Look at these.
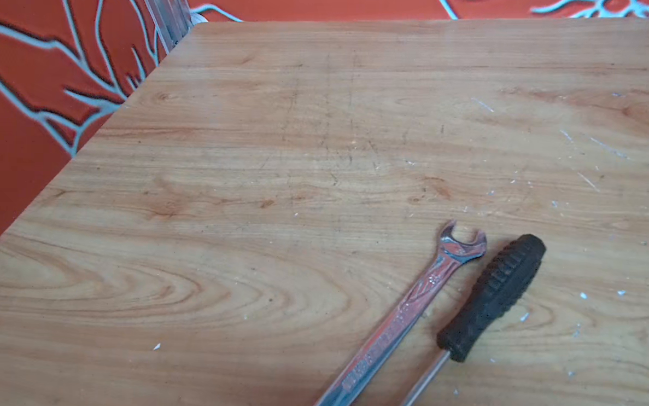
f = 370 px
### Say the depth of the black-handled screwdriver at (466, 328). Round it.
6 in.

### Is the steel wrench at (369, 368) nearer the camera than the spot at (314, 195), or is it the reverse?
The steel wrench at (369, 368).

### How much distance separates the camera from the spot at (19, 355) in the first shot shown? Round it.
8 in.

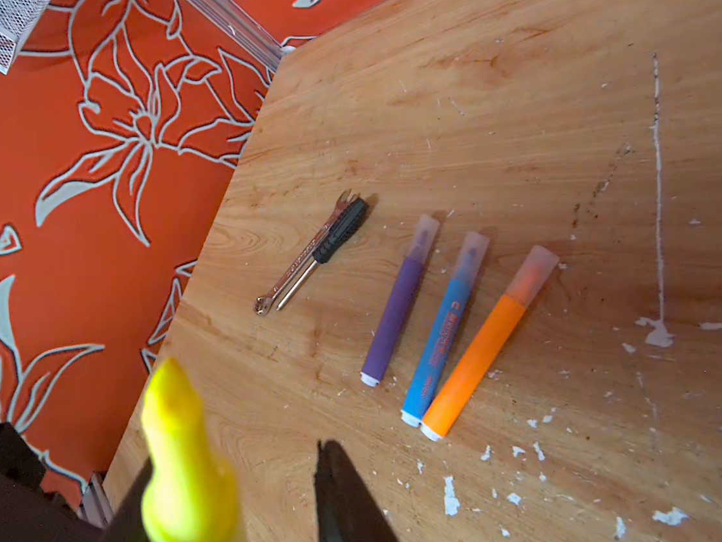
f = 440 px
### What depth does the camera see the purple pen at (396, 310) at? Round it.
14 in.

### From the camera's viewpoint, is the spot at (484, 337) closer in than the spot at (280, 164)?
Yep.

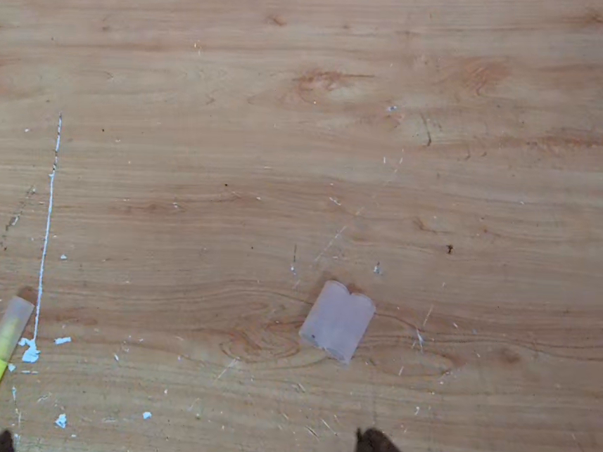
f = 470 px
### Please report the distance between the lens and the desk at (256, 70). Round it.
15 in.

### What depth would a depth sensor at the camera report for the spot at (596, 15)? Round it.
17 in.

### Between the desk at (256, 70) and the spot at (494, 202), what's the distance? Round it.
7 in.

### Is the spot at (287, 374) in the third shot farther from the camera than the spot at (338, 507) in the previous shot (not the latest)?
Yep.

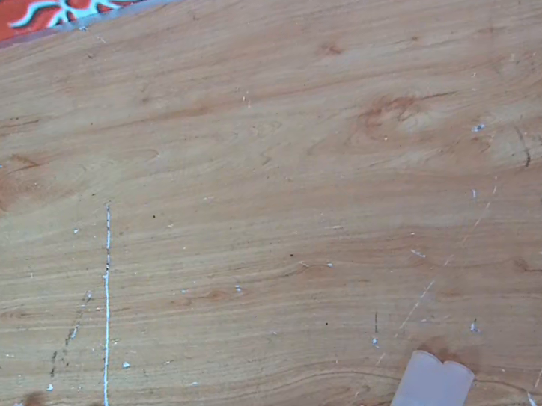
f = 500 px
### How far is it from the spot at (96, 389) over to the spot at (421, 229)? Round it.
9 in.

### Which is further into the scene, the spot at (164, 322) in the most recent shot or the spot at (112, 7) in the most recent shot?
The spot at (112, 7) in the most recent shot.

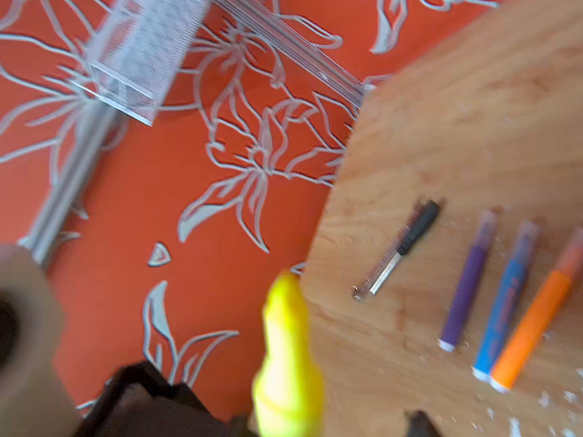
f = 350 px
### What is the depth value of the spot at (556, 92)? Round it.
13 in.

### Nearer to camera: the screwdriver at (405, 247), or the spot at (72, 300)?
The screwdriver at (405, 247).

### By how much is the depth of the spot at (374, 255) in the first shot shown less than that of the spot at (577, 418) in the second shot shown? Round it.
3 in.

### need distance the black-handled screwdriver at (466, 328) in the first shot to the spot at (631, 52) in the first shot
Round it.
12 in.

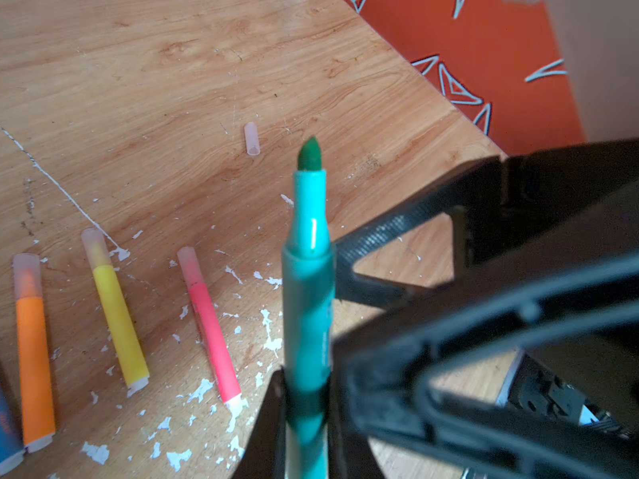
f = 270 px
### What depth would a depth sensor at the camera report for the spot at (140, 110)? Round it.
12 in.

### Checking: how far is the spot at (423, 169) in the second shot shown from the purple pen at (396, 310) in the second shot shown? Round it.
5 in.

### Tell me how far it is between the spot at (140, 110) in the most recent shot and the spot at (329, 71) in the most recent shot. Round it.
11 in.

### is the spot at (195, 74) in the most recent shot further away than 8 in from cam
Yep.

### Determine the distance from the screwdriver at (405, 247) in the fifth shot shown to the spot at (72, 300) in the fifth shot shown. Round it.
21 in.

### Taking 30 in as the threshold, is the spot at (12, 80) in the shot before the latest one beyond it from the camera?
Nope.

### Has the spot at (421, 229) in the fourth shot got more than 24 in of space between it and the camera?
Nope.

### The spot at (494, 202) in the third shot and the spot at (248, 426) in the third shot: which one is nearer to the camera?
The spot at (248, 426) in the third shot.

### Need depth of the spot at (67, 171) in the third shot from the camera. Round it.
13 in.

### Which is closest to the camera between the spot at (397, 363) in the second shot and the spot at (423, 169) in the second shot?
The spot at (397, 363) in the second shot.

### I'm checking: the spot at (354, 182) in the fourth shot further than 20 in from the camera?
Nope.

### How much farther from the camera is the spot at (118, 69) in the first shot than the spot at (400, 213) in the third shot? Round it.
3 in.

